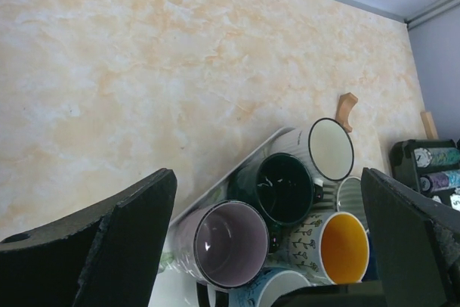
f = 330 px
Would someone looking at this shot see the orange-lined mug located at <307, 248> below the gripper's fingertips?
Yes.
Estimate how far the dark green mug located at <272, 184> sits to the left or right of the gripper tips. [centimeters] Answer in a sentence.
The horizontal offset in the image from the tool tip to the dark green mug located at <272, 184> is 0.7 cm right.
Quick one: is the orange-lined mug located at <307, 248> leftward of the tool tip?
no
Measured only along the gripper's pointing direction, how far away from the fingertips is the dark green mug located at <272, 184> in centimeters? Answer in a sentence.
Ignoring sideways offset, the dark green mug located at <272, 184> is ahead of the fingertips along the gripper's axis by 17.1 cm.
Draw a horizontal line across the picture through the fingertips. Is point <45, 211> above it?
No.
